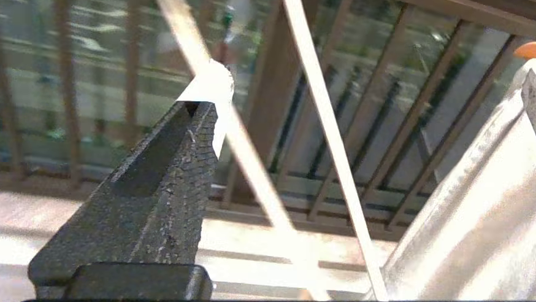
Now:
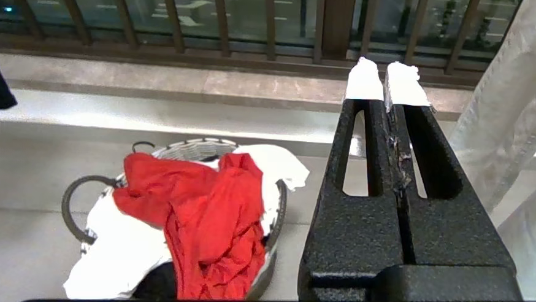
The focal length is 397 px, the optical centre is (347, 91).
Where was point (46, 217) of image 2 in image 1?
out of view
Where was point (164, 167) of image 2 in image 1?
out of view
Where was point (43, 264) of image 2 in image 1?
out of view
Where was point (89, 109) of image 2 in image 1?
out of view
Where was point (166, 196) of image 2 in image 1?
out of view
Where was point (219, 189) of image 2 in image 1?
out of view
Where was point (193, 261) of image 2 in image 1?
out of view
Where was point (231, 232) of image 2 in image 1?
out of view
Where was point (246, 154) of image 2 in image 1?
out of view
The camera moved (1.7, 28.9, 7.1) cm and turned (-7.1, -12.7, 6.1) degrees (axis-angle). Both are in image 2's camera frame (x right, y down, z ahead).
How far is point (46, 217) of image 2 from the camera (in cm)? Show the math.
Match in image 1: out of view, so can't triangulate
Depth ~ 111.6 cm
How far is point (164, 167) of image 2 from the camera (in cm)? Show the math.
Match in image 1: out of view, so can't triangulate
Depth ~ 69.2 cm
